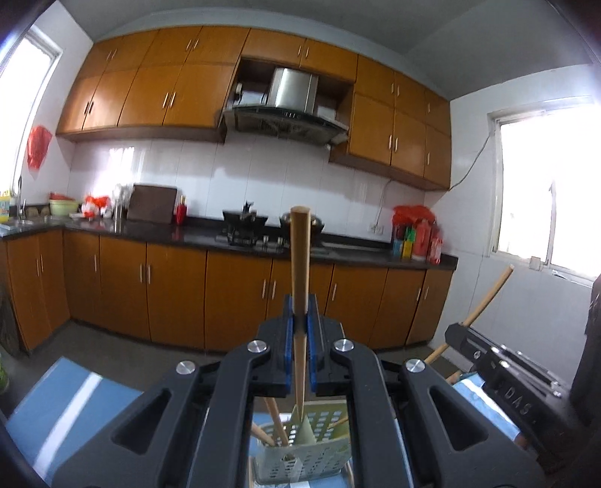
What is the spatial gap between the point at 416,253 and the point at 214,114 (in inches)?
75.78

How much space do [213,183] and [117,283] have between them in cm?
105.2

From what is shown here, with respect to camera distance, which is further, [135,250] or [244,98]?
[244,98]

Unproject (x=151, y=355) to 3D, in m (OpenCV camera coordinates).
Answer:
(-0.958, 0.712, 1.142)

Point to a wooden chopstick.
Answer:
(301, 259)

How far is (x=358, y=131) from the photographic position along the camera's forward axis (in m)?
1.529

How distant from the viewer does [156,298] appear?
118.8cm

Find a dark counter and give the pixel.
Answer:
[158, 229]

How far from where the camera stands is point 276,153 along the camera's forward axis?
5.841ft

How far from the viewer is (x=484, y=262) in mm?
1400

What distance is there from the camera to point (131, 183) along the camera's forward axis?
1.506 meters

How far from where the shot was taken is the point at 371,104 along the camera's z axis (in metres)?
1.516

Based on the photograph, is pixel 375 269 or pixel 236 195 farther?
pixel 236 195

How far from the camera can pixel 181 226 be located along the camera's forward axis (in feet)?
5.114

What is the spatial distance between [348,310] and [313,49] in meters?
2.005

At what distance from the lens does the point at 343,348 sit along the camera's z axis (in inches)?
3.09

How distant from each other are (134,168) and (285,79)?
1.425 m

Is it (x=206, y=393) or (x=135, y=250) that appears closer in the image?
(x=206, y=393)

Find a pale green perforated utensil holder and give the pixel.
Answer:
(301, 456)

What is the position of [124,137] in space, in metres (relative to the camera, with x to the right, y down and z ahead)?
(-1.461, -0.902, 1.350)
